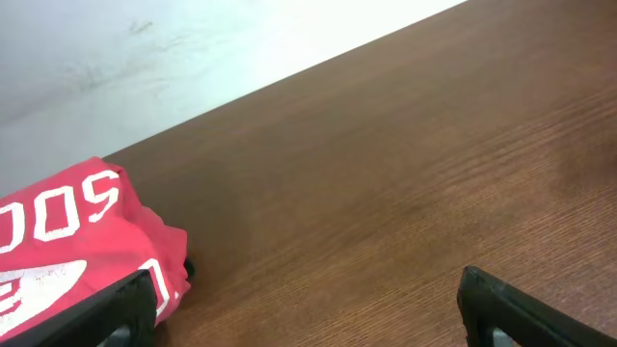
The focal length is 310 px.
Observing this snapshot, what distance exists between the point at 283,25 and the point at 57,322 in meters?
0.58

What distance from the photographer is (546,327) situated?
0.06m

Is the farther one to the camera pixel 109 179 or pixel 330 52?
pixel 330 52

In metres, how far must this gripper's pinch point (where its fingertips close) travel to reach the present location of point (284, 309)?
0.18

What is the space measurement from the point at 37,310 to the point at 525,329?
26.3 centimetres

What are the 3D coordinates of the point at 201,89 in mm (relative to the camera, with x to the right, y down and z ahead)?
(-201, -157, 576)

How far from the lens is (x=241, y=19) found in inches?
21.09

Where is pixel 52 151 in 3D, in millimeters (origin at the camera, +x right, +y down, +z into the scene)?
(-455, -39, 548)

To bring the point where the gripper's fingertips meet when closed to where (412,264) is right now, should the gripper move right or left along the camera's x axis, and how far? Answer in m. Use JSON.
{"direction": "right", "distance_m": 0.084}

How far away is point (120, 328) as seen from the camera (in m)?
0.08

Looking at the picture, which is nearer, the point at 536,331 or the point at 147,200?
the point at 536,331

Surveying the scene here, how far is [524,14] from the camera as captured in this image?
0.53m

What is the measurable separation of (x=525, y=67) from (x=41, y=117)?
0.74 m

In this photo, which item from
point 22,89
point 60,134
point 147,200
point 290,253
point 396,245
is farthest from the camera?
point 60,134

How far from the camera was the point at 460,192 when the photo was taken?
0.29m

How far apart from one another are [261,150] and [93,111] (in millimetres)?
329

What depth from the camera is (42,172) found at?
22.08 inches

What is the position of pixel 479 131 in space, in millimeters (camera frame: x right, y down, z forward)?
(190, -48, 348)

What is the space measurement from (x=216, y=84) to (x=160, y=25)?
127mm

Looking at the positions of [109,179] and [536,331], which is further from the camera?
[109,179]

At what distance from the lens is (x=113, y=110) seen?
54.6 centimetres

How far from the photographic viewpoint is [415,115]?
15.88 inches

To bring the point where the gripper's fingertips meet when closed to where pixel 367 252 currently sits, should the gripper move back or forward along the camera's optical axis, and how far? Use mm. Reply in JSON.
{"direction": "forward", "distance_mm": 179}

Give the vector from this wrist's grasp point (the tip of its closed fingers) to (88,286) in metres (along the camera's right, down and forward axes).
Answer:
(-0.148, 0.042, 0.112)

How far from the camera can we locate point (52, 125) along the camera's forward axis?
0.53m

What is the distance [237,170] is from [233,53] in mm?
255

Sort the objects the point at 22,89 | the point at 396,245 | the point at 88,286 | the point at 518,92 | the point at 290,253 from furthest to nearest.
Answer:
the point at 22,89
the point at 518,92
the point at 290,253
the point at 396,245
the point at 88,286
